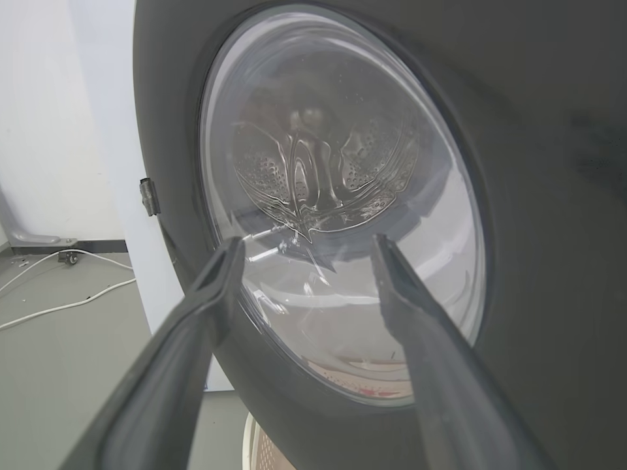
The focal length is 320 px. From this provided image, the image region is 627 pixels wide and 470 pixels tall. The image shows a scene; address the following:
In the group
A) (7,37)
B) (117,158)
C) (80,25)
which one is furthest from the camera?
(7,37)

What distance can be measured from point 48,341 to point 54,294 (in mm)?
205

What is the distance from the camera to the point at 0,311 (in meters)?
0.86

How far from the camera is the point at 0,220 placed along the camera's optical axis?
1.01 m

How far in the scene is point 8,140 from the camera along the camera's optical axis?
915 mm

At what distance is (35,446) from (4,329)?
0.42 meters

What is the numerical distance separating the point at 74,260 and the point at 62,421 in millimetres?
621

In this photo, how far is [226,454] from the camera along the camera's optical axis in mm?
551

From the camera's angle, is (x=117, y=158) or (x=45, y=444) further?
(x=45, y=444)

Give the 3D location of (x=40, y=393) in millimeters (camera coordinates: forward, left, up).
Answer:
(651, 567, -331)

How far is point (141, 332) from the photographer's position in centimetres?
80.5

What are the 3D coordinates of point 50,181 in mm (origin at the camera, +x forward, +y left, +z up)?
(983, 825, 167)

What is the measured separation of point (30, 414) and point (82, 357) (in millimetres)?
143

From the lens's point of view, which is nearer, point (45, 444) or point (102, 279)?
point (45, 444)

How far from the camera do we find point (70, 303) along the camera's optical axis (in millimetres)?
897

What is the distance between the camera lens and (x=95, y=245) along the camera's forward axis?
1101mm

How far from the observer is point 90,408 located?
61.8 centimetres

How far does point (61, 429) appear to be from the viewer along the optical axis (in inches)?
23.15

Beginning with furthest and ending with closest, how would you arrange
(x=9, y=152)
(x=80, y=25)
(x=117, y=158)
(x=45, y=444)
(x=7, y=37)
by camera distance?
(x=9, y=152) → (x=7, y=37) → (x=45, y=444) → (x=117, y=158) → (x=80, y=25)

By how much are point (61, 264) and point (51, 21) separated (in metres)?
0.73

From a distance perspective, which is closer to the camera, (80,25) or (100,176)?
(80,25)

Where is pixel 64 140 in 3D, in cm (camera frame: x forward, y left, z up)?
(92.7, 74.0, 28.2)

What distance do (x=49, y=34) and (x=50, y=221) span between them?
0.57 meters
